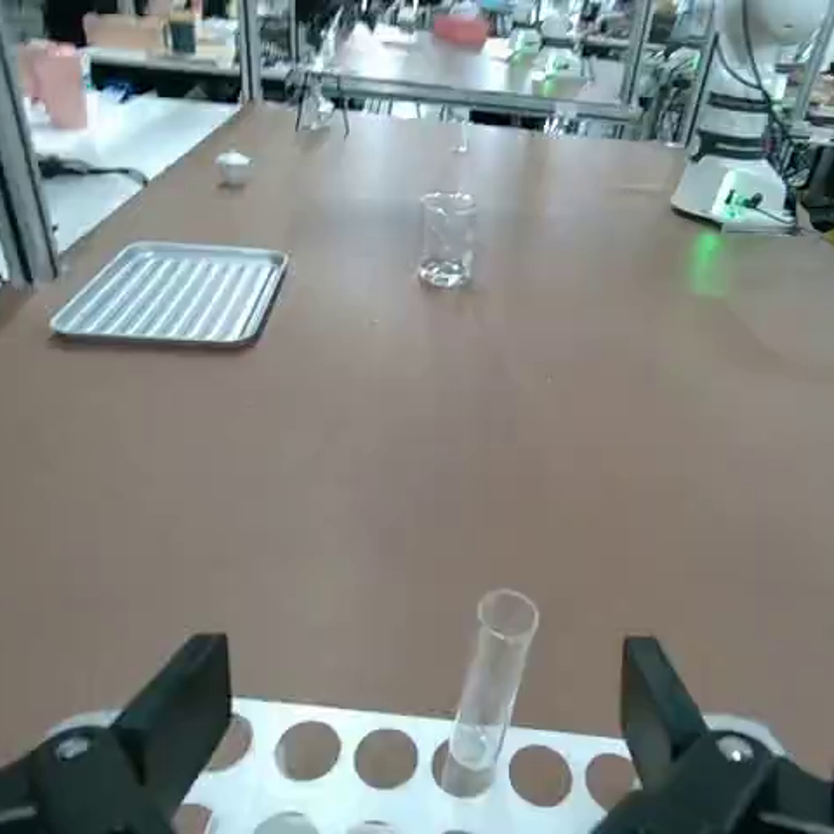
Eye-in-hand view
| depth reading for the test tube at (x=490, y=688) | 20.9 centimetres. |
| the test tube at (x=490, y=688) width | 1.7 centimetres. |
